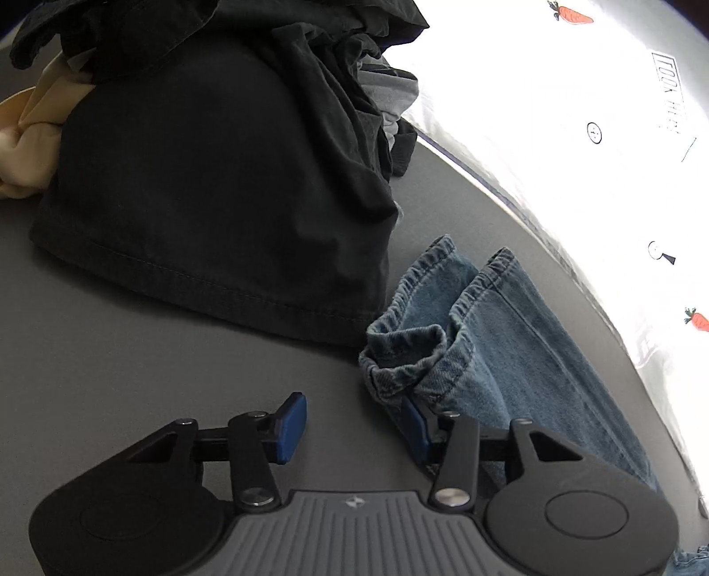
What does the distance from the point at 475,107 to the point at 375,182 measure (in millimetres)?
339

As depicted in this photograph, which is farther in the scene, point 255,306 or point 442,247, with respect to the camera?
point 442,247

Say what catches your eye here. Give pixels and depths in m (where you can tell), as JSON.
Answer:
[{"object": "cream garment", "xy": [31, 146]}, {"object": "bunched hems", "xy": [412, 350], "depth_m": 0.166}]

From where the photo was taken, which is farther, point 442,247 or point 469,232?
point 469,232

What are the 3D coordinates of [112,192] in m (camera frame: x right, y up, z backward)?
(-0.131, 0.071, -0.135)

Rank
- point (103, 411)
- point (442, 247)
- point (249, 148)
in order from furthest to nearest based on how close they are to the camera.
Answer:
point (442, 247), point (249, 148), point (103, 411)

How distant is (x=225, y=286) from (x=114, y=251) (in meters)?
0.07

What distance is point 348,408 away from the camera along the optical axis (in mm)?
184

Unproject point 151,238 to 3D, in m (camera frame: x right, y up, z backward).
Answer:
(-0.108, 0.045, -0.149)

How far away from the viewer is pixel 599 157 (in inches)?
12.21

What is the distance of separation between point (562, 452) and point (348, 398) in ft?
0.42

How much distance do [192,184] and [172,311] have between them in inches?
2.81

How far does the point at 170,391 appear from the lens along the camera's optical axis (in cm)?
14.6

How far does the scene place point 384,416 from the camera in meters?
0.19

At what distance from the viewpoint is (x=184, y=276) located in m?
0.16

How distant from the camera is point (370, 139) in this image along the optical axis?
0.23m

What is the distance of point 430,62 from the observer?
36.7 centimetres

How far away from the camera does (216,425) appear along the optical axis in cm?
14.9
